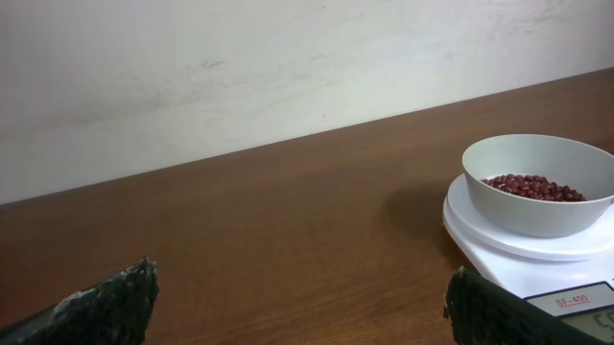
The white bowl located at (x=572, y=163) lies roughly 327 mm from the fingertips.
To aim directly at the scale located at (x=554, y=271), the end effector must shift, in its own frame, down.
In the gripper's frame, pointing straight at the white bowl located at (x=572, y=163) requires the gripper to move down.
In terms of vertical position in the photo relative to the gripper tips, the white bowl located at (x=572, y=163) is further up.
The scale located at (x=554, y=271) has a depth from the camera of 252 mm.
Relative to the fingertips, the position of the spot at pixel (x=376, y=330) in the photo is lower.
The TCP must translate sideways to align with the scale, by 202 mm right.
